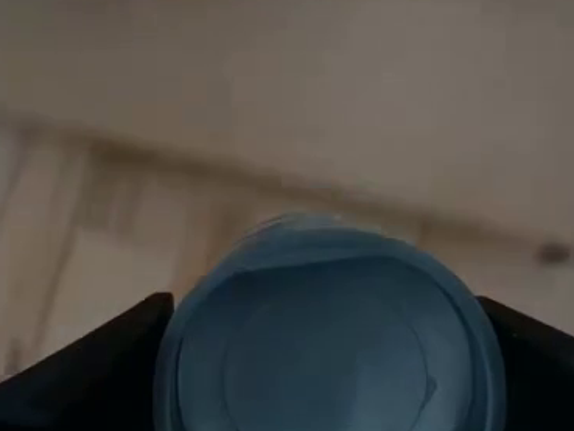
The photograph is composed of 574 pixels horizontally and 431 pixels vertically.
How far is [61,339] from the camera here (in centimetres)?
19.8

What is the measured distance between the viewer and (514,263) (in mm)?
211

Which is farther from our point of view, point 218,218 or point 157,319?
point 218,218

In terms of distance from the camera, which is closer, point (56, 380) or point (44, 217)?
point (56, 380)

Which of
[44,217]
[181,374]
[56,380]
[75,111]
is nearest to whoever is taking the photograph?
[56,380]

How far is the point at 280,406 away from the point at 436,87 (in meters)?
0.12

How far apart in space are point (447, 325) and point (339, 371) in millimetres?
21

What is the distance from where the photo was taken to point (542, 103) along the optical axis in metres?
0.17

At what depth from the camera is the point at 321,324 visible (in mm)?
91

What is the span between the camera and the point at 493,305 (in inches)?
3.95

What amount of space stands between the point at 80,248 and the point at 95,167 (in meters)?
0.03

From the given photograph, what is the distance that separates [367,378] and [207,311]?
3.2cm

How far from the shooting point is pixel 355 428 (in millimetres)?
91

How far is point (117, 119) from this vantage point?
15.7cm

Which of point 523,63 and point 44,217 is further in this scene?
point 44,217

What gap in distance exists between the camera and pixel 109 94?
0.16 meters

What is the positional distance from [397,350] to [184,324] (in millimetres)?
39

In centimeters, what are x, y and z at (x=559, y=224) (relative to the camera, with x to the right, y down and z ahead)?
(8.9, 0.3, 16.5)

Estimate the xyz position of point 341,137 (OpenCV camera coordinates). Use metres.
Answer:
(0.017, -0.025, 0.162)

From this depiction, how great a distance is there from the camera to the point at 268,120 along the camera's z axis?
16.0cm

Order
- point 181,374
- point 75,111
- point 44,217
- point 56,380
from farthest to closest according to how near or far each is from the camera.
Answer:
point 44,217, point 75,111, point 181,374, point 56,380

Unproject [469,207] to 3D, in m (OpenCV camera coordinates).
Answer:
(0.059, -0.002, 0.163)
